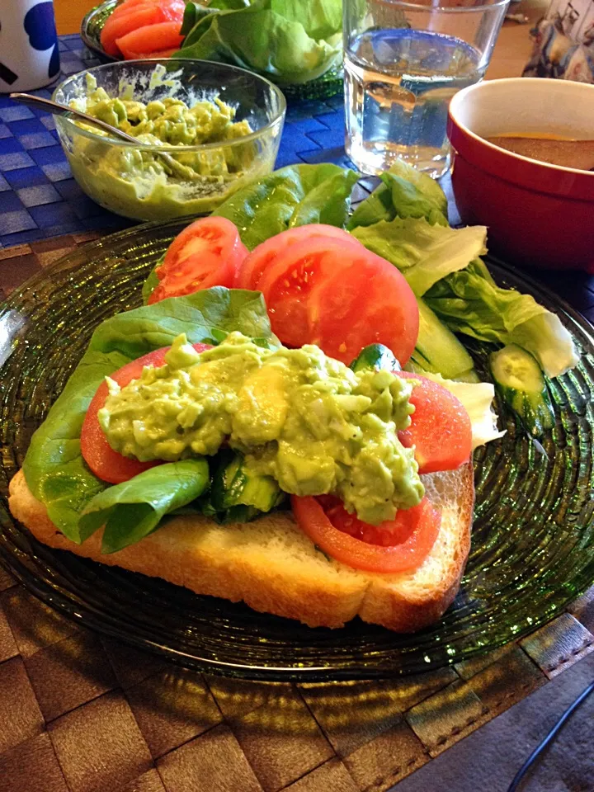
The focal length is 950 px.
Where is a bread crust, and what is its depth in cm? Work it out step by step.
Position in the image: (286, 562)
Endpoints: (12, 512), (461, 575)
Size in the image = sqrt((461 - 12)^2 + (575 - 512)^2) = 453 px
Real size ≈ 13.3 cm
Depth = focal length * real size / size in the image = 950 * 13.3 / 453 = 27.9 cm
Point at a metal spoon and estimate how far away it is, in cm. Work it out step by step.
Position in the image: (98, 124)
Endpoints: (11, 93), (197, 174)
Size in the image = sqrt((197 - 11)^2 + (174 - 93)^2) = 203 px
Real size ≈ 8.8 cm
Depth = focal length * real size / size in the image = 950 * 8.8 / 203 = 41.2 cm
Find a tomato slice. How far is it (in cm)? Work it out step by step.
Position in the image: (364, 551)
Endpoints: (299, 525), (433, 544)
Size in the image = sqrt((433 - 299)^2 + (544 - 525)^2) = 135 px
Real size ≈ 3.9 cm
Depth = focal length * real size / size in the image = 950 * 3.9 / 135 = 27.4 cm
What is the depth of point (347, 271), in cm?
33.0
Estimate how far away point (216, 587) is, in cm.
28.2
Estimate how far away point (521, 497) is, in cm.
30.7
